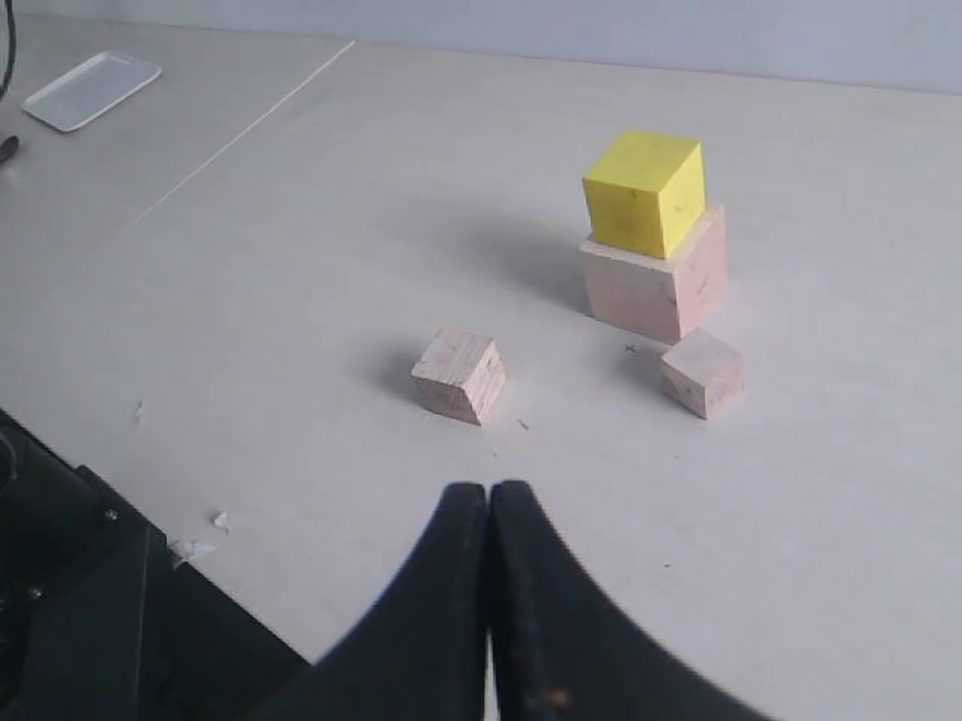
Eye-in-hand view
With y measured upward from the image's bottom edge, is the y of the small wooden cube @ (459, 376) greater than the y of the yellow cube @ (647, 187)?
No.

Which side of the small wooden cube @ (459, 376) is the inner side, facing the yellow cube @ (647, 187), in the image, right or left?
Right.

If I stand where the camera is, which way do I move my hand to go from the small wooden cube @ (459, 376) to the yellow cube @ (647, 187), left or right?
Right.

